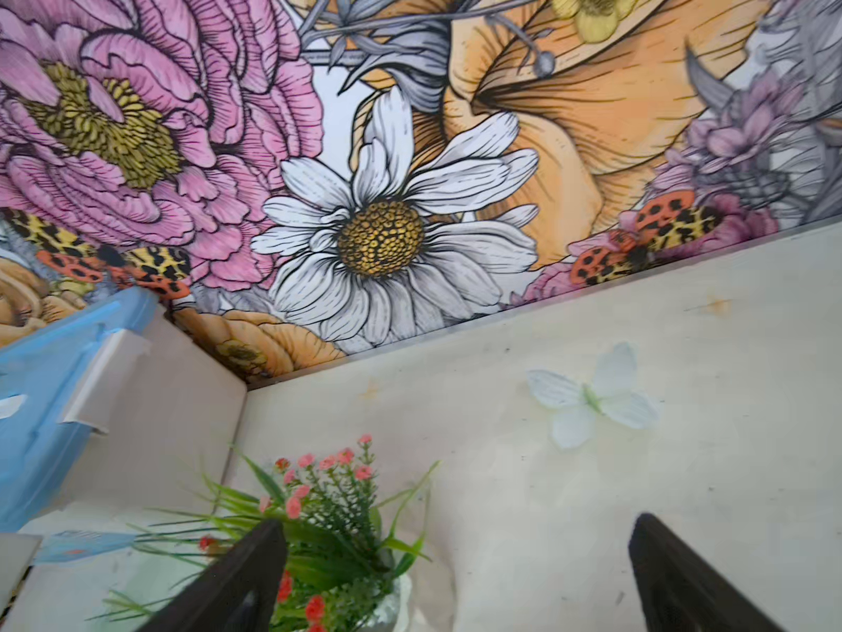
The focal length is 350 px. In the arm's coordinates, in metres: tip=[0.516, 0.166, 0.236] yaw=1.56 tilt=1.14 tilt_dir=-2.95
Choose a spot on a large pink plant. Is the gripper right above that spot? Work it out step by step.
Large pink plant: at (134, 110)
Going straight down, the gripper lands at: (575, 585)
Offset right in the picture ≈ -0.232 m
Offset up in the picture ≈ 0.265 m
Picture right, in the arm's axes = (cos(yaw), sin(yaw)) = (cos(1.56), sin(1.56)) = (0.011, 1.000)
Picture up, in the arm's axes = (-sin(yaw), cos(yaw)) = (-1.000, 0.011)
Move = offset right × picture right + offset up × picture up = -0.232 × (0.011, 1.000) + 0.265 × (-1.000, 0.011) = (-0.268, -0.229) m
Goal = tip + move = (0.516, 0.166) + (-0.268, -0.229) = (0.248, -0.063) m
Length of the move = √((-0.268)² + (-0.229)²) = 0.353 m
Lined up (within 0.02 m)? 0.353 ≥ 0.02, so no
